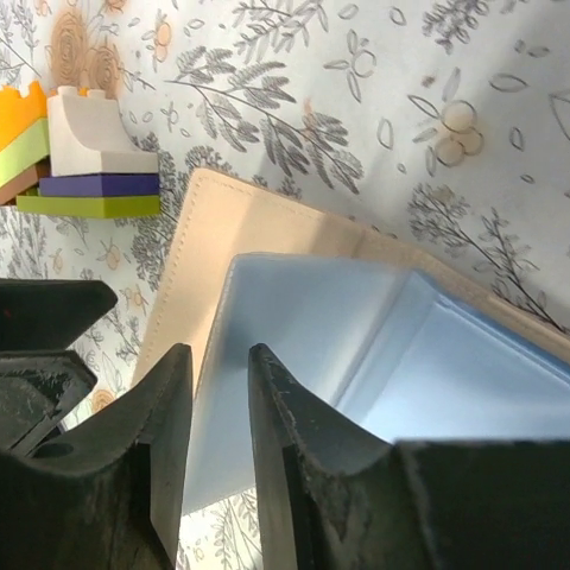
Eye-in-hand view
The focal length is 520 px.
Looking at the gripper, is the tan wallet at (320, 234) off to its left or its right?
right
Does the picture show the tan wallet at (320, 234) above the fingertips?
yes
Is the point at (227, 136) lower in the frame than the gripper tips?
no
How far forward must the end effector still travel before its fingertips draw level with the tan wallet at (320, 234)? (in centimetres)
approximately 5.0 centimetres
